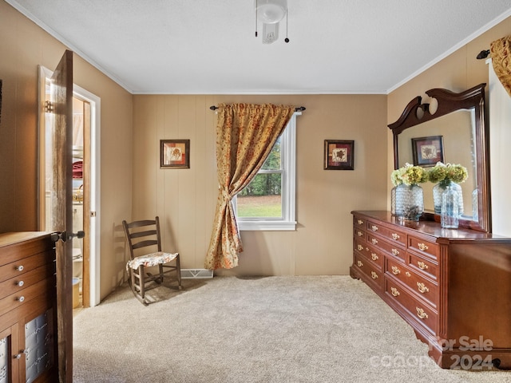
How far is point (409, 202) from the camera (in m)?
2.486
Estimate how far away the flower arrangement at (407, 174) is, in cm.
237.7
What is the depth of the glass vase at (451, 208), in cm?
210.0
